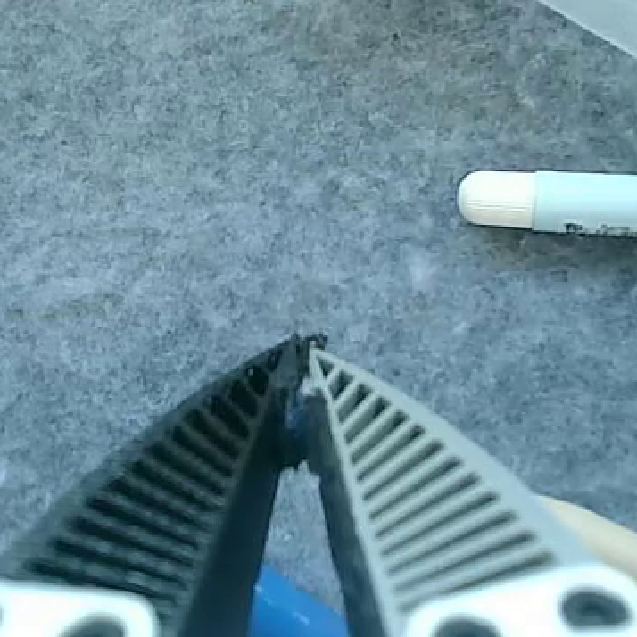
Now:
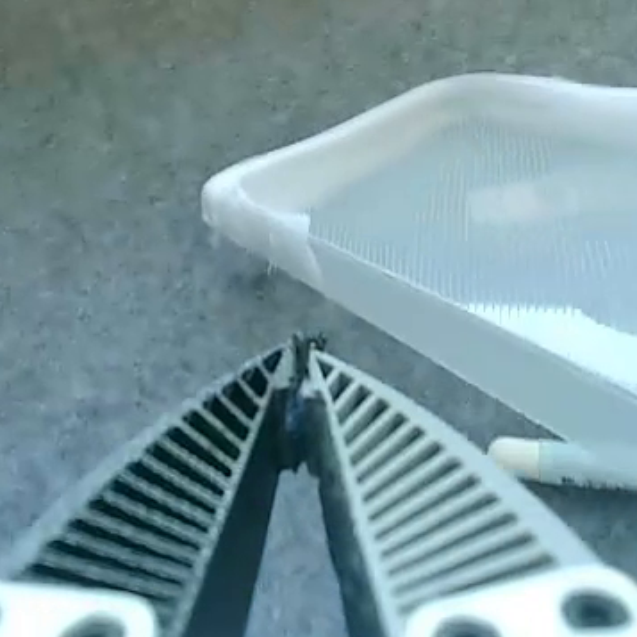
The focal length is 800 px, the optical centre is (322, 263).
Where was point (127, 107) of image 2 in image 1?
out of view
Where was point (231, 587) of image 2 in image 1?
on the gripper
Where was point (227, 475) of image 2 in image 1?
on the gripper
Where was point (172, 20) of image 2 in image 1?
out of view
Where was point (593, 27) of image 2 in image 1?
out of view
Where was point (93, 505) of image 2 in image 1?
on the gripper
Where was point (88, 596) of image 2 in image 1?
on the gripper
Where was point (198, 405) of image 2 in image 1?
on the gripper
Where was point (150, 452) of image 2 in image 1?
on the gripper
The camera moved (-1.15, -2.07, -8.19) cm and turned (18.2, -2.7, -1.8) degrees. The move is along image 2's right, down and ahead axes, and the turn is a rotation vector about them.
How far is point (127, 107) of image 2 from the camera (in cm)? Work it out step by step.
Match in image 1: out of view, so can't triangulate
Estimated depth ≈ 45.6 cm
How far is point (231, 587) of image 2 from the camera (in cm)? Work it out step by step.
Match in image 1: it moves with the camera, so can't triangulate
Estimated depth ≈ 9.9 cm
